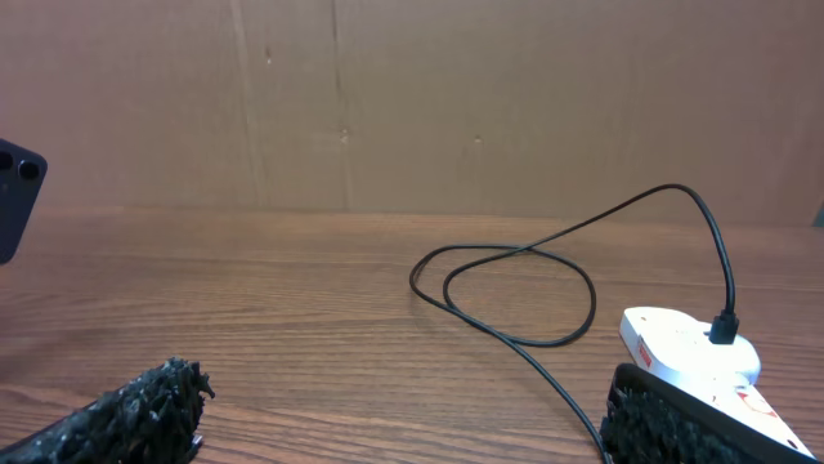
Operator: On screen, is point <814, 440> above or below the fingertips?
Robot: below
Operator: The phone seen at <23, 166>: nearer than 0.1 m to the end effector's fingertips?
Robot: no
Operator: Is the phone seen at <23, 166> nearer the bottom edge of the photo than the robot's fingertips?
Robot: no
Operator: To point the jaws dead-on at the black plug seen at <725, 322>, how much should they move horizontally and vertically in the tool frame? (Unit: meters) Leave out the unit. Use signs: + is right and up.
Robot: (0.212, -0.101)
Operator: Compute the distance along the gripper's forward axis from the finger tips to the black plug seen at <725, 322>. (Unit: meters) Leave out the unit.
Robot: 0.157
